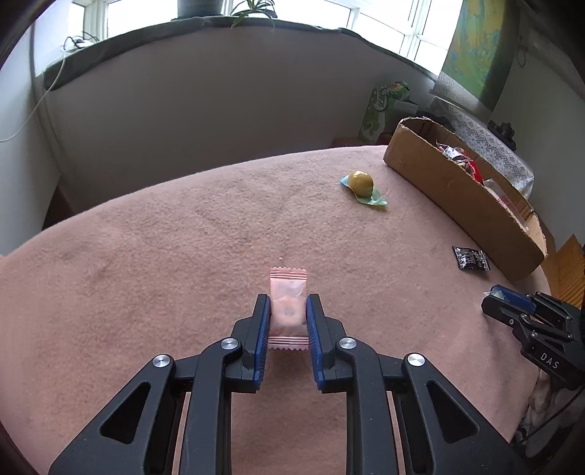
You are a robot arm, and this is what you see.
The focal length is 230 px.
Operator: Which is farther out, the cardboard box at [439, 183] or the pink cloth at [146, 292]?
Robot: the cardboard box
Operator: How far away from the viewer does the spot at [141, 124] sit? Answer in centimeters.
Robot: around 43.2 centimeters
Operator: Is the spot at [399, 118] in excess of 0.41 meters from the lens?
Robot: yes
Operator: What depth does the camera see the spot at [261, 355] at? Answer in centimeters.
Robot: around 7.7 centimeters
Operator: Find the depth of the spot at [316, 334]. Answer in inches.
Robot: around 3.4 inches
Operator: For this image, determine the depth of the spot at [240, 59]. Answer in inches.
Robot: around 17.0 inches
